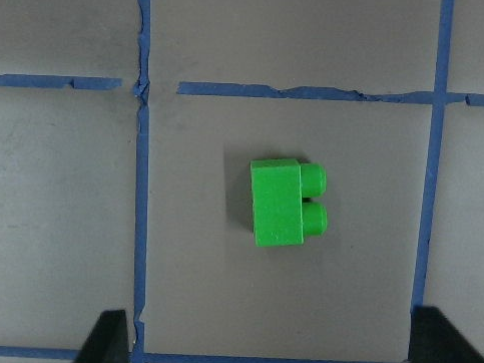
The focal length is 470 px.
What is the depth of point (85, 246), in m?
0.396
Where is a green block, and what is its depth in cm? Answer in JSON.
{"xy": [281, 180], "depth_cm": 35.2}
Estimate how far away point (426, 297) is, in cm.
40.3
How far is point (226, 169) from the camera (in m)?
0.385
